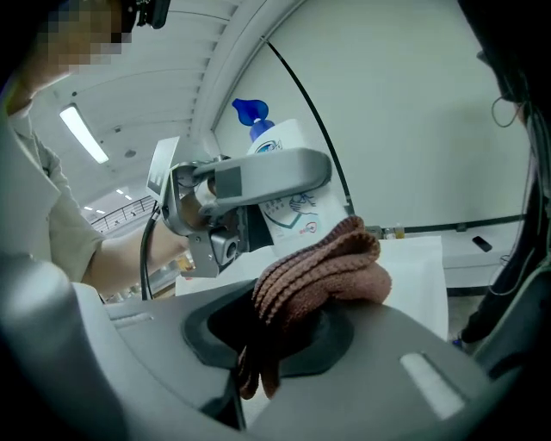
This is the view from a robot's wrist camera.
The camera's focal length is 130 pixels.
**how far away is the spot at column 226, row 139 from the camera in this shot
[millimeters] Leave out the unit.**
1788

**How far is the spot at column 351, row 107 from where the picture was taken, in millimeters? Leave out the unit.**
608

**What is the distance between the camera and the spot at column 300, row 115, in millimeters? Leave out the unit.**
883

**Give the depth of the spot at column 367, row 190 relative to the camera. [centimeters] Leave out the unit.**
78.5

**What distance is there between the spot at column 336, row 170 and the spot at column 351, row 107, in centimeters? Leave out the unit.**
45.7

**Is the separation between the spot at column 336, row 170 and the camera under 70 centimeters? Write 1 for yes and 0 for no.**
0

